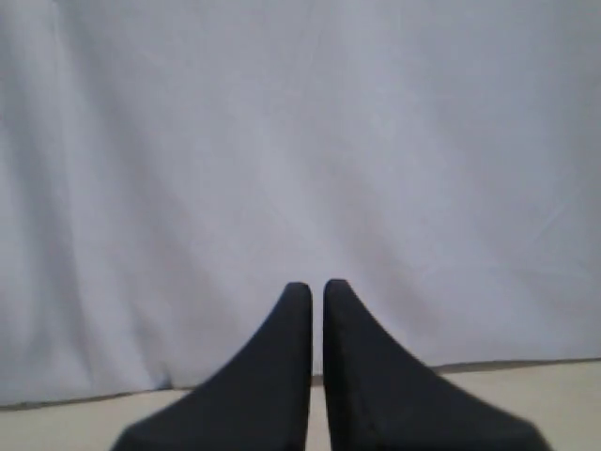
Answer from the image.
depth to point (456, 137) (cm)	66.1
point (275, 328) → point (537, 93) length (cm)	66.8
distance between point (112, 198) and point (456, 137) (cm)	52.3
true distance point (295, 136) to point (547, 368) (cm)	51.9
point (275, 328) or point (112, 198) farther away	point (112, 198)
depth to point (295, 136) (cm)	67.5
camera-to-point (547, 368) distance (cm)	71.1
